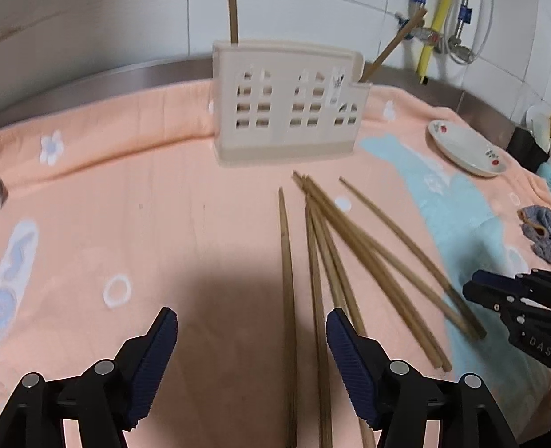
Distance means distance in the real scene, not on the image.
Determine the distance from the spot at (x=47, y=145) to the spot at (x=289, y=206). Roughly 12.8 in.
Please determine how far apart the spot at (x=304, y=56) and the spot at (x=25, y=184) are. Roughly 15.0 in.
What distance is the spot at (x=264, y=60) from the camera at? Roughly 9.2 in.
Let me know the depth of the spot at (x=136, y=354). Roughly 2.9 in.
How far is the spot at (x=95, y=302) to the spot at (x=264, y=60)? Roughly 10.4 in.
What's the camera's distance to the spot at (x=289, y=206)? Roughly 10.7 in.
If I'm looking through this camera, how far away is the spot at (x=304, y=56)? Roughly 9.5 in.
